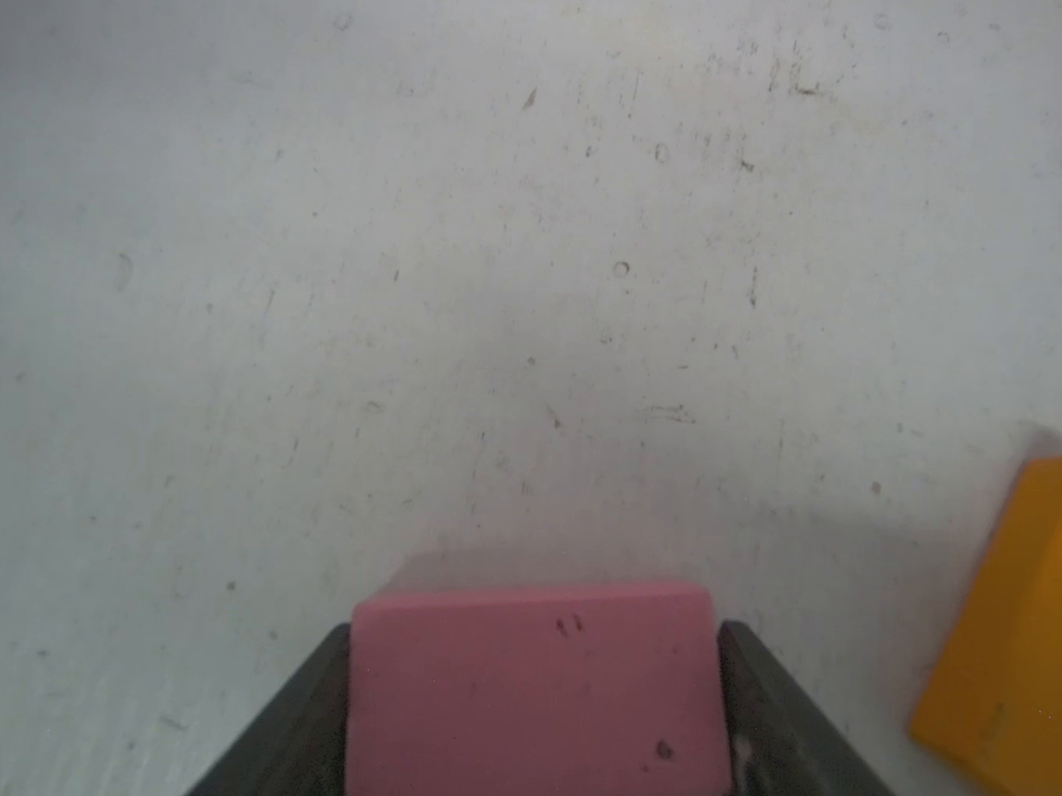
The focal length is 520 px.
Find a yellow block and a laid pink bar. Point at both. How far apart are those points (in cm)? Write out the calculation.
Yellow block: at (1060, 697), depth ≈ 8.0 cm
Laid pink bar: at (518, 694), depth ≈ 8.4 cm
Difference across the image ≈ 8.4 cm
Depth difference = 8.4 − 8.0 = 0.4 cm
Straight-line distance = √(difference across the image² + depth difference²) = √(8.4² + 0.4²) = 8.4 cm
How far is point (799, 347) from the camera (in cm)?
11.0
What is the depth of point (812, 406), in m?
0.107
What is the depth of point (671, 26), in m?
0.132
